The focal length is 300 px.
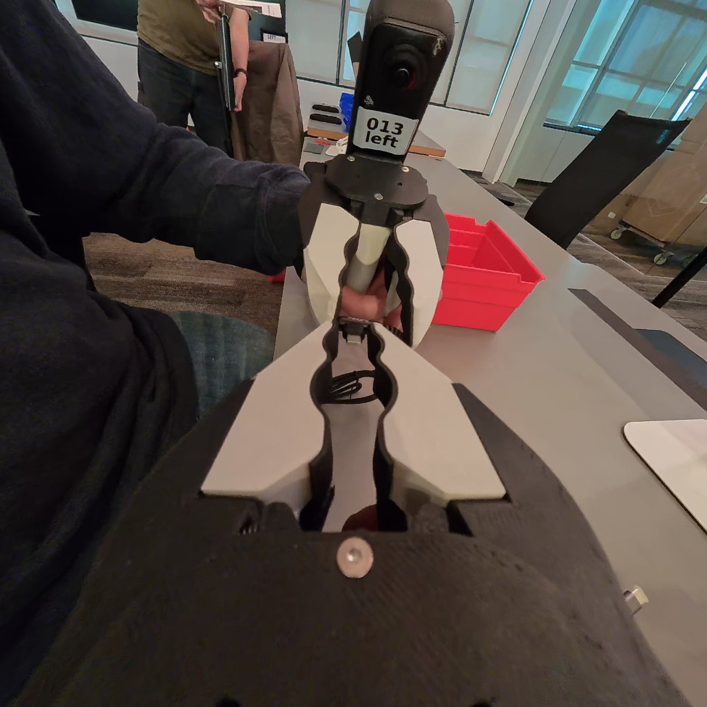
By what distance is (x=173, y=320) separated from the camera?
366 millimetres

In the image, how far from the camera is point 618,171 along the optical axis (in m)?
0.956

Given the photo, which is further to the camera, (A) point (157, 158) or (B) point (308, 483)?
(A) point (157, 158)

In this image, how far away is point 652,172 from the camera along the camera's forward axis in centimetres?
305.6

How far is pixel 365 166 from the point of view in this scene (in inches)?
8.28

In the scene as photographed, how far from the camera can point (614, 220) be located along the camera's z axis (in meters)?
3.393

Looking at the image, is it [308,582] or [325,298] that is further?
[325,298]

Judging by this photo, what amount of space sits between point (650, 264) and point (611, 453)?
150.12 inches

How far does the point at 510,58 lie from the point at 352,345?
5625mm

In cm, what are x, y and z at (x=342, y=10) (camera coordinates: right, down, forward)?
(-12.8, -405.4, 350.2)

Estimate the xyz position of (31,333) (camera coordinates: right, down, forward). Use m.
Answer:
(-0.201, -0.013, 0.186)

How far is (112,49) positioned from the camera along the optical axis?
310.9 centimetres

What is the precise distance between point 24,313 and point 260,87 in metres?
1.963

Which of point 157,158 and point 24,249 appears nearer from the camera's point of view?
point 24,249

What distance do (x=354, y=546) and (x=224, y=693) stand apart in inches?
0.94

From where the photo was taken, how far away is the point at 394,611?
0.143 feet

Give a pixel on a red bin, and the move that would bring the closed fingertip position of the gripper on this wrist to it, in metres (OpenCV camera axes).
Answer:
[486, 283], offset (0.173, -0.077, 0.236)

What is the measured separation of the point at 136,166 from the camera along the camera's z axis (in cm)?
29.1
